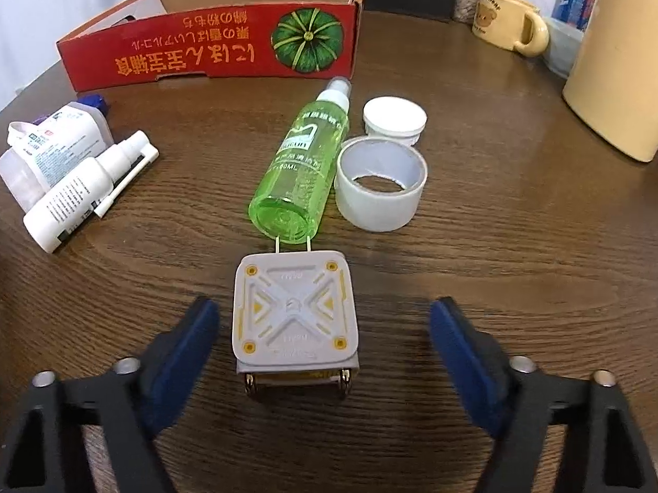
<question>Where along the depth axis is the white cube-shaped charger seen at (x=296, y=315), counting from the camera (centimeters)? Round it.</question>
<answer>That's 10 cm.</answer>
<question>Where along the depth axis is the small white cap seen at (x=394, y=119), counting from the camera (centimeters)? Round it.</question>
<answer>That's 19 cm.</answer>
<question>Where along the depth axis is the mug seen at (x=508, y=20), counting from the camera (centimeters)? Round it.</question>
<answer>That's 33 cm.</answer>
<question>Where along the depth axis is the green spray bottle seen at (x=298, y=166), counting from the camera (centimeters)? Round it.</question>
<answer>That's 14 cm.</answer>
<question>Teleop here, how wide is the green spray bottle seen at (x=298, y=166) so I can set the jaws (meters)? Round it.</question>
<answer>I'd say 0.03 m.</answer>
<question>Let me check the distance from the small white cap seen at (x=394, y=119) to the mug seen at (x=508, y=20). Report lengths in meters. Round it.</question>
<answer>About 0.32 m, straight-line.</answer>
